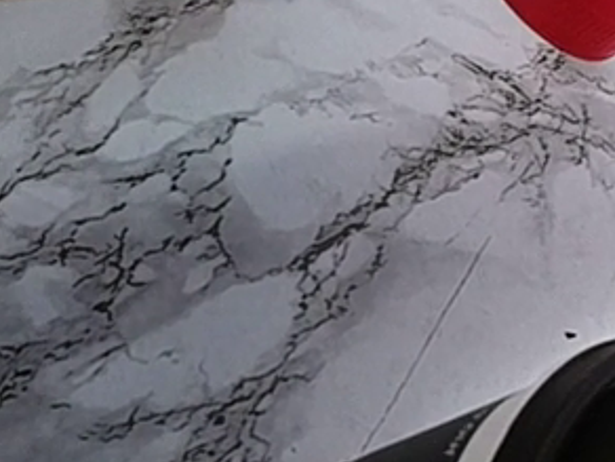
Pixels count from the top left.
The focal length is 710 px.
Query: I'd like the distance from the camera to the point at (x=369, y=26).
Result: Close to 27.2 centimetres.
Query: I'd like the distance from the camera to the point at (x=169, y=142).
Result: Close to 21.7 centimetres.
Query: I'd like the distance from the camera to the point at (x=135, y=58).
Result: Close to 22.2 centimetres.
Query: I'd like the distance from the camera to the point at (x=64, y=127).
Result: Close to 20.3 centimetres.
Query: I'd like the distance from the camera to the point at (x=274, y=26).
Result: Close to 25.1 centimetres.
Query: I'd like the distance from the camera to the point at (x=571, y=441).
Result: Close to 9.4 centimetres.
